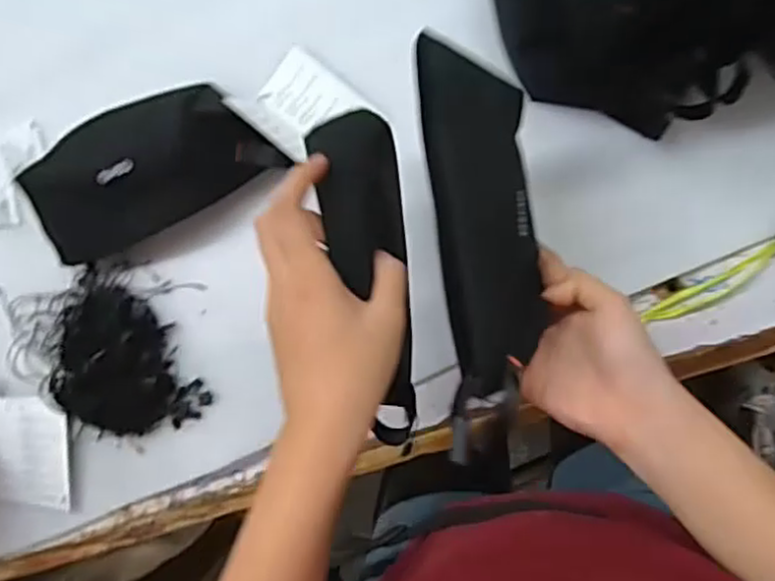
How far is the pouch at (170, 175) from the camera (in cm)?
53.0
